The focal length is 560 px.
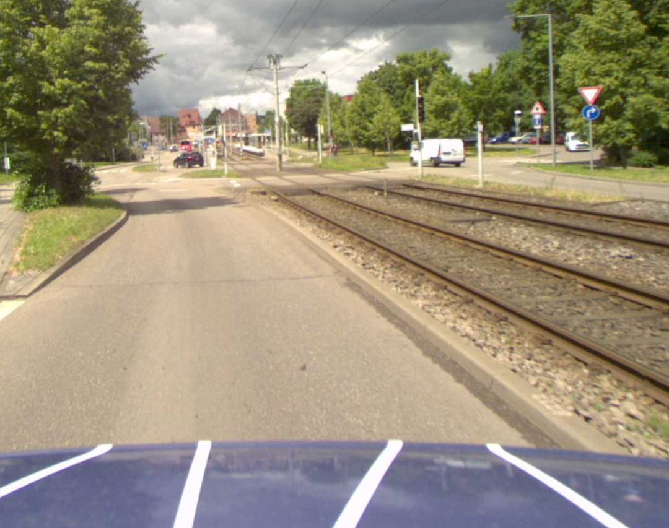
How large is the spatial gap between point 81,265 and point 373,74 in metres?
74.0

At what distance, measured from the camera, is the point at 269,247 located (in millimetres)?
9618

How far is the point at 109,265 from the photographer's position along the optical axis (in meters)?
8.28

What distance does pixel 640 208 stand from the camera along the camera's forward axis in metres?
13.8

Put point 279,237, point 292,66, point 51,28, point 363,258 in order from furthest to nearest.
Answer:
1. point 292,66
2. point 51,28
3. point 279,237
4. point 363,258

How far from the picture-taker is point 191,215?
15.3 meters

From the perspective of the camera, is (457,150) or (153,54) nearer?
(153,54)

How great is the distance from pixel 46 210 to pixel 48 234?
5085 millimetres

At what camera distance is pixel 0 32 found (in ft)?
38.5

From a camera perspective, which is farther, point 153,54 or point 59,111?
point 153,54

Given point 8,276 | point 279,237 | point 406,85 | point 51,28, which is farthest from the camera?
point 406,85

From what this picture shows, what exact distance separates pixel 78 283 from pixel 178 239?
367cm

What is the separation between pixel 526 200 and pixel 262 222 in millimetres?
7531

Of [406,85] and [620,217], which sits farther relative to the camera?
[406,85]

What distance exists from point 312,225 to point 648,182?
42.0 feet

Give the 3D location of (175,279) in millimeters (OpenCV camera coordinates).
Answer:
(-2179, 235, 7537)

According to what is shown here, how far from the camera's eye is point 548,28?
3687 cm

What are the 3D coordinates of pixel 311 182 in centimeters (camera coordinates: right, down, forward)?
(-111, -350, 2439)

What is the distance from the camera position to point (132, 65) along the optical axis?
14.7 metres

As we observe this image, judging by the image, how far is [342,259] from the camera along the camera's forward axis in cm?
838

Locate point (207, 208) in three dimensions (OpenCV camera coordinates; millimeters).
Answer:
(-3839, -1591, 16522)

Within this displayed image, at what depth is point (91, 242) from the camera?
9380 millimetres

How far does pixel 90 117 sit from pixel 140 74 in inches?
100
